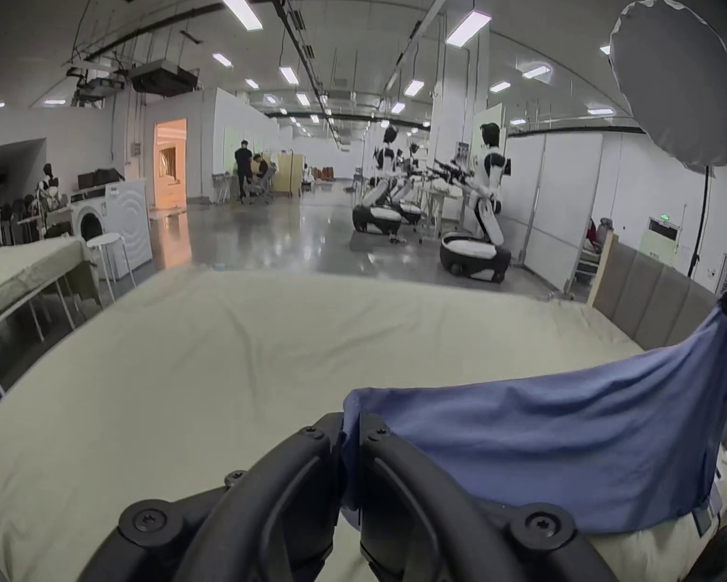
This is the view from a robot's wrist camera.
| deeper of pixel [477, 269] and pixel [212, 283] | pixel [477, 269] |
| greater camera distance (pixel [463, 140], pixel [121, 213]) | pixel [463, 140] |
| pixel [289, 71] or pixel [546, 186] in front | pixel [546, 186] |
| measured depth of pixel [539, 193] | 9.3 feet |
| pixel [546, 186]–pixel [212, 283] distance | 11.8 feet |
